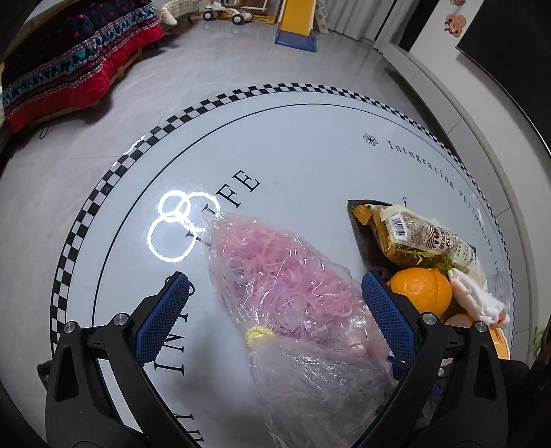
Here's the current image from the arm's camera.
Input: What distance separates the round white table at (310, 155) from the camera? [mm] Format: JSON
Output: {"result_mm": 223}
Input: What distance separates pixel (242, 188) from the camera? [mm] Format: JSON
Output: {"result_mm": 186}
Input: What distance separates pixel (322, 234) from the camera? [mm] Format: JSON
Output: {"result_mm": 185}
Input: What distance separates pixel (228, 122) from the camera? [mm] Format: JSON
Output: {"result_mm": 218}
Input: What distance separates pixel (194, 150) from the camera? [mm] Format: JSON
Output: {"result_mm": 192}
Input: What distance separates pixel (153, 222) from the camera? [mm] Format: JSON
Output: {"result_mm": 155}
